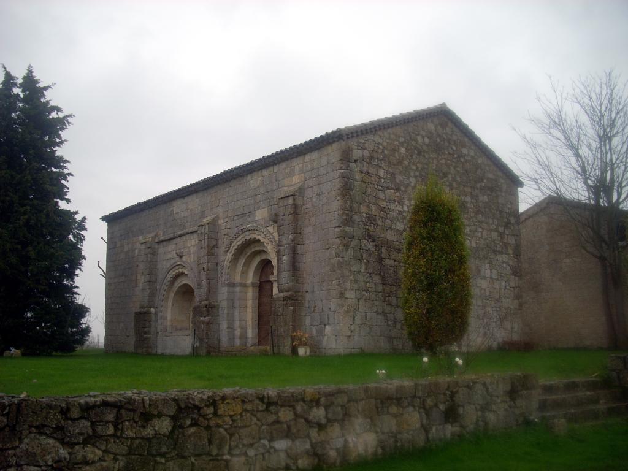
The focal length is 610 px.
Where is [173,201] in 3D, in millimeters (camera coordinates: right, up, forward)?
(-5071, 1226, 22047)

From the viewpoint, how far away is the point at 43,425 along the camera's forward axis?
509 centimetres

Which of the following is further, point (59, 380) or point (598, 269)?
point (598, 269)

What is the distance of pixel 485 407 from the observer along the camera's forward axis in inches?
343

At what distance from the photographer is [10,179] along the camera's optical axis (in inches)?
819

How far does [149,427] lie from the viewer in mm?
5637

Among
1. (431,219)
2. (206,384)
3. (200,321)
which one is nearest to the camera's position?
(206,384)

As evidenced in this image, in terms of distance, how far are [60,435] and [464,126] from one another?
53.4ft

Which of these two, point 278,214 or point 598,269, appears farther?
point 598,269

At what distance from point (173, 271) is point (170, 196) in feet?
8.90

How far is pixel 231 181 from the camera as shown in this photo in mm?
19266

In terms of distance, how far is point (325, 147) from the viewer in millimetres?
15938

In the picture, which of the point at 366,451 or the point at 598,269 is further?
the point at 598,269

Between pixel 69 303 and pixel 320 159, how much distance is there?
11.5m

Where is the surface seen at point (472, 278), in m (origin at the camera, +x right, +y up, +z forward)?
(4.70, -1.28, 18.16)

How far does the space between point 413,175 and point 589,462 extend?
1061 cm

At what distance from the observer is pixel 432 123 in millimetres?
18234

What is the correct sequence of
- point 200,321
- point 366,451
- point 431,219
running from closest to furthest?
point 366,451 → point 431,219 → point 200,321

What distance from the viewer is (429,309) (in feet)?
45.3

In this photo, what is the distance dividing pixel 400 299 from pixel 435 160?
181 inches

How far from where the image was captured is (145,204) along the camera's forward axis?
76.4 ft

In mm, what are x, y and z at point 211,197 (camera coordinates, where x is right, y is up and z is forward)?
(-3343, 1235, 20031)

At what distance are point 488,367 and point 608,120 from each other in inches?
438
